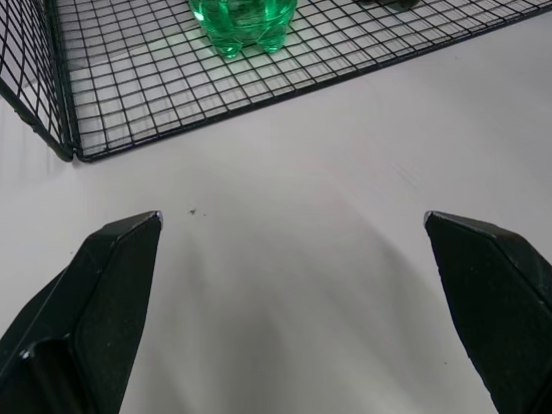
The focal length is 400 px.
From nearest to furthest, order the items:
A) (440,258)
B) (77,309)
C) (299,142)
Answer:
(77,309) < (440,258) < (299,142)

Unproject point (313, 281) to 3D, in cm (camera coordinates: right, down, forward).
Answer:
(1.4, 2.9, 15.6)

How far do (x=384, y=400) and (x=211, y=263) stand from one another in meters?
0.081

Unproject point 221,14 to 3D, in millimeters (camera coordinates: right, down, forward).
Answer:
(-29, -103, 209)

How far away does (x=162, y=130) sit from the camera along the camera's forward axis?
0.215 metres

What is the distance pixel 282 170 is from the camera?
19.2cm

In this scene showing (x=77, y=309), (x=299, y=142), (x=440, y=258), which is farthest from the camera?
(x=299, y=142)

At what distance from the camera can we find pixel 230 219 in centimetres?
17.6

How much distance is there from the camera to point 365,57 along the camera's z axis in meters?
0.241

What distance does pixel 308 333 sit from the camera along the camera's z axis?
14.4 cm

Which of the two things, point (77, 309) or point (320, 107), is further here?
point (320, 107)

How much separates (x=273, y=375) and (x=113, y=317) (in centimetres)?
8.1

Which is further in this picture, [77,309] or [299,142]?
[299,142]

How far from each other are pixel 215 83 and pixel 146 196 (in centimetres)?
8.7

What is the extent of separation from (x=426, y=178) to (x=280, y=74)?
0.108 m

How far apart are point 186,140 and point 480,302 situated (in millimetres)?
165

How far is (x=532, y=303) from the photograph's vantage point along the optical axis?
2.63 inches

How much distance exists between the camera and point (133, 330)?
8.1cm

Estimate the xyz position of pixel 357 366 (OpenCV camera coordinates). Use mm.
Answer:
(28, 55, 136)

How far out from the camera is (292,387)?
0.439 ft

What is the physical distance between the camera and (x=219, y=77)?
0.236 meters

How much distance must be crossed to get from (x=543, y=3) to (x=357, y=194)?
0.667 feet

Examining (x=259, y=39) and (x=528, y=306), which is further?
(x=259, y=39)
